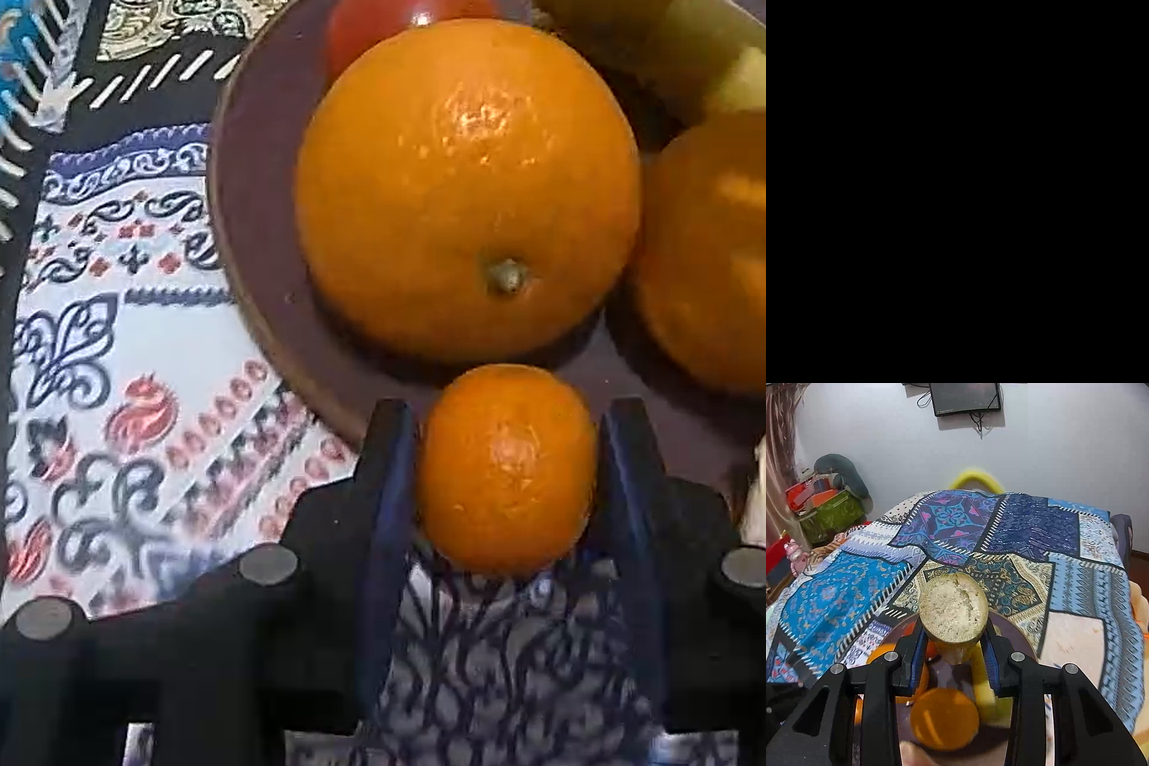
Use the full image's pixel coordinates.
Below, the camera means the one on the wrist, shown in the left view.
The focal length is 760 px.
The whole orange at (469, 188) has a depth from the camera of 12.1 cm.
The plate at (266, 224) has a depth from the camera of 16.8 cm.
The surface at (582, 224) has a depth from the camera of 12.6 cm.
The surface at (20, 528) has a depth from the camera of 15.0 cm.
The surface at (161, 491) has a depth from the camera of 15.3 cm.
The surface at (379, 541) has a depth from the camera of 9.6 cm.
